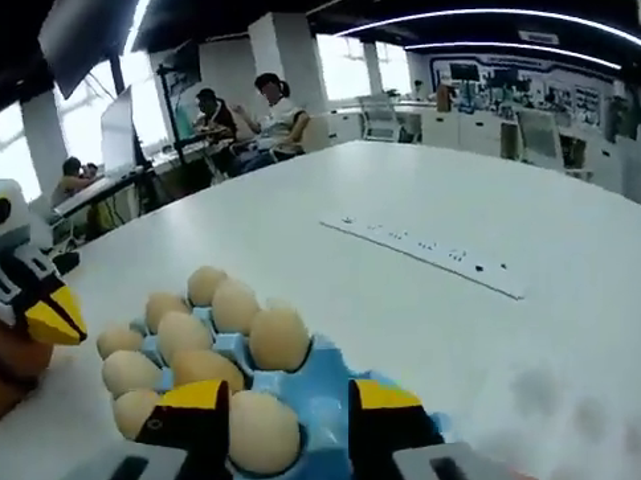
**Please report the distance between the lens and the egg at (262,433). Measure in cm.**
Depth: 10.2 centimeters.

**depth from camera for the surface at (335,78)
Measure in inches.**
The camera is 184.4 inches from the surface at (335,78).

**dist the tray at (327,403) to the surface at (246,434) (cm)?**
It's about 5.3 centimeters.

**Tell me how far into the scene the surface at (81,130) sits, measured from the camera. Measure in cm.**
278.7 centimeters.

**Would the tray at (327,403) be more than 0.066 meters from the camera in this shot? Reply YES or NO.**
YES

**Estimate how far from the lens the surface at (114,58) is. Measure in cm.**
56.9 centimeters from the camera.

